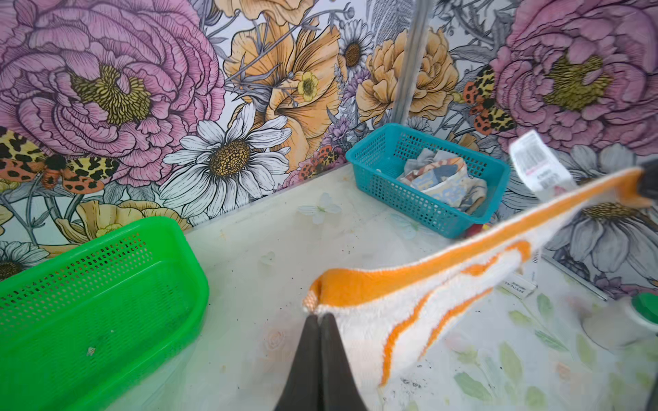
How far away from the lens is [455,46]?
59.2cm

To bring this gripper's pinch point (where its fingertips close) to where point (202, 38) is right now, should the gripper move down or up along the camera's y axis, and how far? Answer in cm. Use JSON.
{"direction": "up", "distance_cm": 31.8}

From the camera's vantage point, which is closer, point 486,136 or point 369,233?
point 369,233

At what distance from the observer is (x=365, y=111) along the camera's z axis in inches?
28.49

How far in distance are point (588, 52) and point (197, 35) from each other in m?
0.705

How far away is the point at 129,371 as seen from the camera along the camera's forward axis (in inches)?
11.34

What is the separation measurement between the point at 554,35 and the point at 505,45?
81 millimetres

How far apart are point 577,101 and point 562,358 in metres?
0.442

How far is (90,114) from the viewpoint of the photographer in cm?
38.6

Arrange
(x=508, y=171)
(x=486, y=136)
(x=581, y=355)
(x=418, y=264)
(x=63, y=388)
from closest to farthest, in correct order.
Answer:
1. (x=418, y=264)
2. (x=63, y=388)
3. (x=581, y=355)
4. (x=508, y=171)
5. (x=486, y=136)

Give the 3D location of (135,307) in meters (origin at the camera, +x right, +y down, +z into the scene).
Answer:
(-0.345, 0.192, 0.431)

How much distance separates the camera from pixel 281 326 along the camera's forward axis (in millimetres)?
416

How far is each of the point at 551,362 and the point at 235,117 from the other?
0.724 meters

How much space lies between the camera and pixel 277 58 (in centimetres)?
50.0

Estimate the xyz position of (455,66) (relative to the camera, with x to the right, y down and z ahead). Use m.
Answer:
(0.357, -0.323, 0.608)

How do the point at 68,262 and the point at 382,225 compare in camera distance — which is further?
the point at 382,225

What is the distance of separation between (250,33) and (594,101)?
2.182 ft

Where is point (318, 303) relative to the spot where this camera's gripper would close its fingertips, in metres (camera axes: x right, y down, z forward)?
(0.000, -0.010, 0.003)

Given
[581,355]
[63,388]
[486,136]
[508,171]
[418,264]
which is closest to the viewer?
[418,264]

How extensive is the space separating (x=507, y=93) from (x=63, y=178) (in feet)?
3.036

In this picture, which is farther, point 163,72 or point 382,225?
point 382,225

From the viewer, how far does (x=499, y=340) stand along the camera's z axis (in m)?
0.401

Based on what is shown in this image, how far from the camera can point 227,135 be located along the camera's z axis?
1.741ft

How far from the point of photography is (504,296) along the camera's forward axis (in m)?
0.457

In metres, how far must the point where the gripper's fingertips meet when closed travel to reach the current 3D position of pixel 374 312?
0.030

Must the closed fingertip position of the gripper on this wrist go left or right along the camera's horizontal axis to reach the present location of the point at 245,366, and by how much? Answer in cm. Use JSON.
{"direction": "left", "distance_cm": 12.0}

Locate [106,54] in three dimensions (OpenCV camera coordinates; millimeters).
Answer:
(-335, -209, 360)
